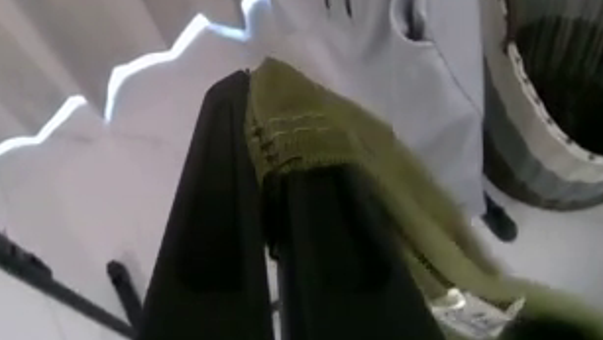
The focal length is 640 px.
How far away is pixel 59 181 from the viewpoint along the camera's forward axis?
4.920 ft

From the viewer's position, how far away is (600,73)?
54.17 inches

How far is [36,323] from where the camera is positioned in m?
1.355

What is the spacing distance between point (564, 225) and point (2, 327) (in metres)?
1.175

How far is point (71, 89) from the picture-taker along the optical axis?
4.948 ft

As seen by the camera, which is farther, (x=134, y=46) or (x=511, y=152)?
(x=134, y=46)

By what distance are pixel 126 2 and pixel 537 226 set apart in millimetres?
988

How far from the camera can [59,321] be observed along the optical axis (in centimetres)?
135.0

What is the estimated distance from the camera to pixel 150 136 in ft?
4.995

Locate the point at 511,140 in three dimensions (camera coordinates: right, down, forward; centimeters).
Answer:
(33.2, -5.1, 109.7)

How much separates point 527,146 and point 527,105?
109 millimetres

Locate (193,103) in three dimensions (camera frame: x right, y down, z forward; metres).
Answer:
(-0.266, -0.164, 1.542)

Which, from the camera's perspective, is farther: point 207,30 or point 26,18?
point 207,30

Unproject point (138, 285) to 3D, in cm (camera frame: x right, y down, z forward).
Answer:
(-35.3, 24.9, 137.0)

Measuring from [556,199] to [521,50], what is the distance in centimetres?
34.0

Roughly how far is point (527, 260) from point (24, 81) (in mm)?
1136

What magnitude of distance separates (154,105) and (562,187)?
3.010 feet

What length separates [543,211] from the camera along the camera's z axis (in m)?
1.333

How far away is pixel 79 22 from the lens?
1397 mm

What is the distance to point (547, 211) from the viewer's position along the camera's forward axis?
1.331m
